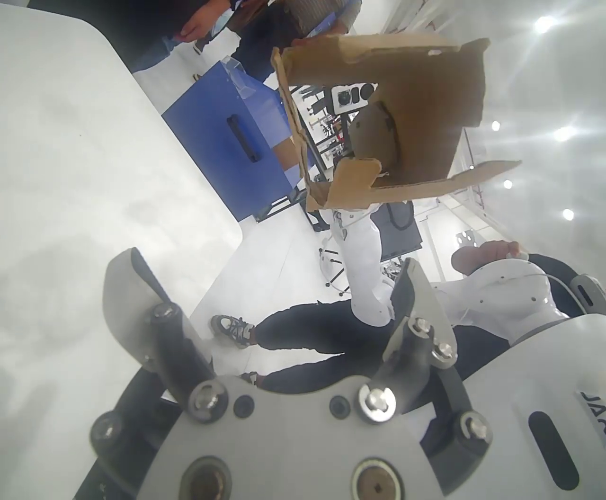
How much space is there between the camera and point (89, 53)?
40.1 centimetres

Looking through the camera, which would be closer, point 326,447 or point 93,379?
point 326,447

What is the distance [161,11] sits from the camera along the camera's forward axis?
568 mm

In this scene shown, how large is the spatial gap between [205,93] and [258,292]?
135.0 cm

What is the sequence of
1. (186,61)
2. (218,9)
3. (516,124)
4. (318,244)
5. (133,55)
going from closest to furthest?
(218,9), (133,55), (186,61), (318,244), (516,124)

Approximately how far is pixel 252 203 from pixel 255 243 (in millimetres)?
1246

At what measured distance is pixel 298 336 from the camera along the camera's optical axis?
0.993 meters

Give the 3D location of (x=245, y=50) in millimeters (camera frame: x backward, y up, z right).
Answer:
(-1731, 1584, -389)

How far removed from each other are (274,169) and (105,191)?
441 mm

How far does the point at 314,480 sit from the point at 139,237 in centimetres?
43.1

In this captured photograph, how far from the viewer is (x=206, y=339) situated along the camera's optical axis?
46.94 inches

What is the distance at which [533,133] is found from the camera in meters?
3.711

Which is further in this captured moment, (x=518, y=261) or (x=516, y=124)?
(x=516, y=124)

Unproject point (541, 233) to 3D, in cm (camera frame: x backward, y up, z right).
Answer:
(-413.5, 31.0, 488.5)

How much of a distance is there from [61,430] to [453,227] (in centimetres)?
709.0

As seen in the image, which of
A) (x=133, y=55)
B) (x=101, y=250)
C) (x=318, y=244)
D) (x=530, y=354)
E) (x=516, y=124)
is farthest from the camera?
(x=516, y=124)

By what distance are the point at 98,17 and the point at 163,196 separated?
62.6 cm

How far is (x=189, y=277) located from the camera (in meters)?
0.434

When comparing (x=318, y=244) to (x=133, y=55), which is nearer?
(x=133, y=55)

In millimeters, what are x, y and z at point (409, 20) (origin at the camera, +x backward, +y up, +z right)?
(-4872, 5388, 2694)

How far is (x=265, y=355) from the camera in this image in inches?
60.01

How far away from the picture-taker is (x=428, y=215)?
6.269 m

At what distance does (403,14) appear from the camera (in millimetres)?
4817
